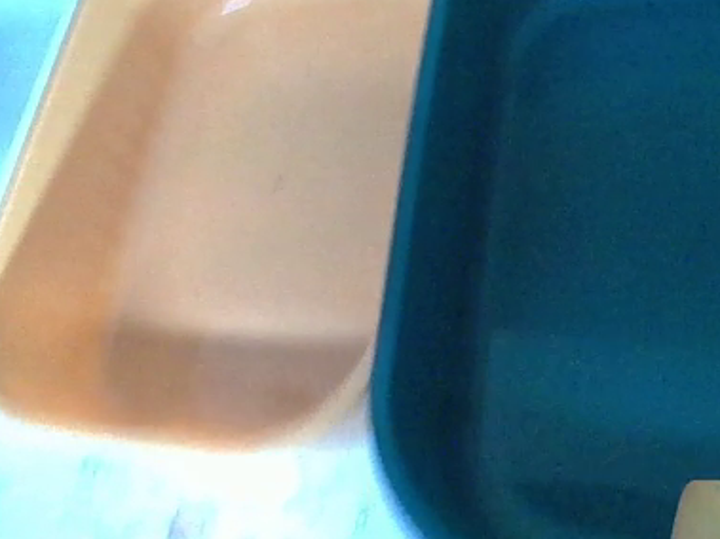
Q1. So, is the dark teal tray at (667,205) currently right of my fingers? Answer yes or no.
A1. Yes

Q2. Should the orange tray at (230,148) be slid right or left to be centred horizontally, assuming the camera doesn't move?
A2. right

